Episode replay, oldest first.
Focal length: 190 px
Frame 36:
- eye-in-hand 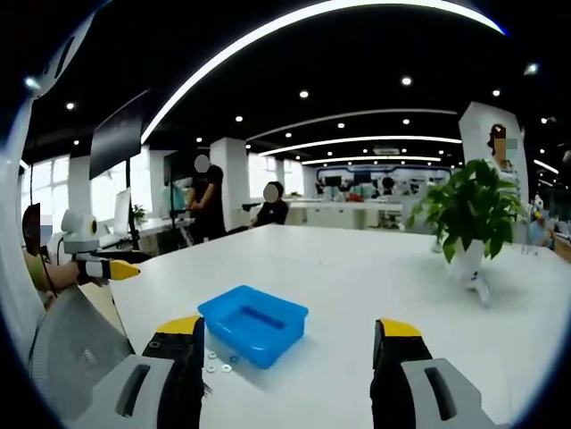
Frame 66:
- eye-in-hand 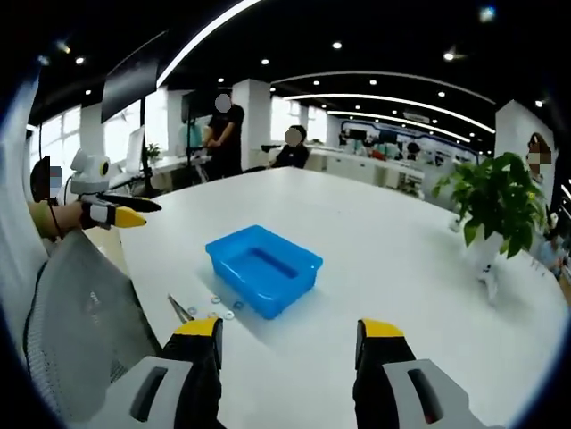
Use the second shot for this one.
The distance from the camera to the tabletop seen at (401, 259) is 37.6cm.
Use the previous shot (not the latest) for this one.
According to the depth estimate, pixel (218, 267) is 62.2cm from the camera.
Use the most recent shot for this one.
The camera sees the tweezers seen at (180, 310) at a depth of 23.4cm.
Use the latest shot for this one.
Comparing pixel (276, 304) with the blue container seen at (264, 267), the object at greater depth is the blue container seen at (264, 267).
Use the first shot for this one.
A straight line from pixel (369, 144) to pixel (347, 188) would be 153.6cm long.
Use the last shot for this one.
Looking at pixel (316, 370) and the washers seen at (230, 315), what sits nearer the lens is pixel (316, 370).
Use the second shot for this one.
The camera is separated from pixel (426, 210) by 72.0cm.
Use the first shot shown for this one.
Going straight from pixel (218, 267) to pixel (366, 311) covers 49.5cm.
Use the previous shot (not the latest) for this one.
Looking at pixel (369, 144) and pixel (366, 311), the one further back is pixel (369, 144).
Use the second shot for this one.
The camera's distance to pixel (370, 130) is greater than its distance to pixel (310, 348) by 465.3cm.
